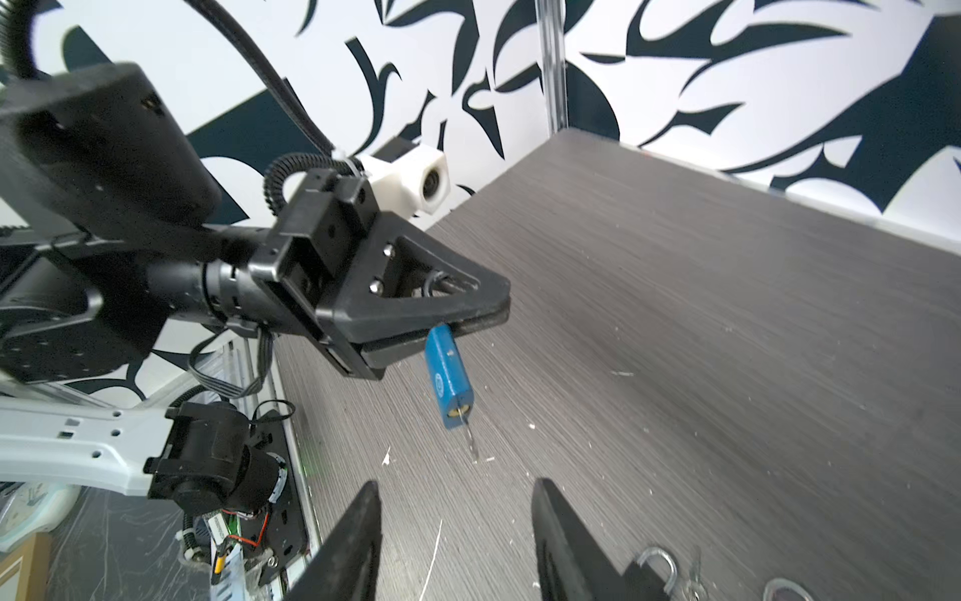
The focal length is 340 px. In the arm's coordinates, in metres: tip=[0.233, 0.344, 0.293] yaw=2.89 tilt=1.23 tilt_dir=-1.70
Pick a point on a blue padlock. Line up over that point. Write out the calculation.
Blue padlock: at (445, 366)
Going straight down, the gripper lands at: (557, 589)
Gap right in the picture ~ -0.011 m
Gap up in the picture ~ 0.055 m
Picture right, in the arm's axes = (cos(yaw), sin(yaw)) = (cos(2.89), sin(2.89)) = (-0.969, 0.249)
Picture up, in the arm's axes = (-sin(yaw), cos(yaw)) = (-0.249, -0.969)
Move = gap right * picture right + gap up * picture up = -0.011 * (-0.969, 0.249) + 0.055 * (-0.249, -0.969) = (-0.003, -0.056) m
Target = tip + move = (0.233, 0.344) + (-0.003, -0.056) = (0.230, 0.288) m
Length of the move = sqrt((-0.003)**2 + (-0.056)**2) = 0.056 m
Already lined up (within 0.02 m)? 0.056 >= 0.02, so no
